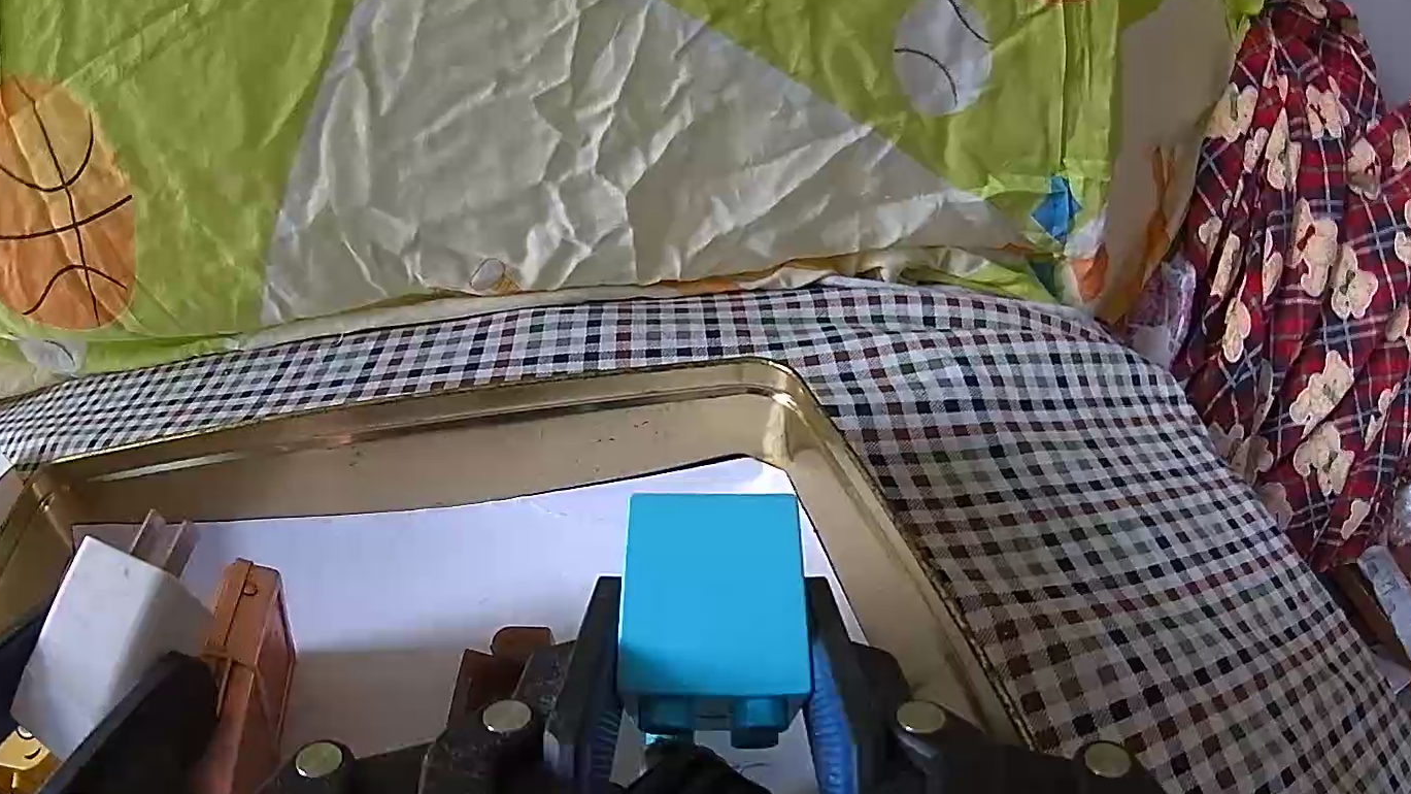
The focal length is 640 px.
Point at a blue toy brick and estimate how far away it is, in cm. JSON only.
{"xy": [714, 597], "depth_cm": 10.4}
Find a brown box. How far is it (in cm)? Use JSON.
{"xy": [252, 634], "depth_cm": 11.2}
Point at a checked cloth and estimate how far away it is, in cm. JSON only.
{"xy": [1060, 505], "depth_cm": 22.0}
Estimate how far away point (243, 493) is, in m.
0.177
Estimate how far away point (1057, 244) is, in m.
0.343
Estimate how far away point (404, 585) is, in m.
0.174
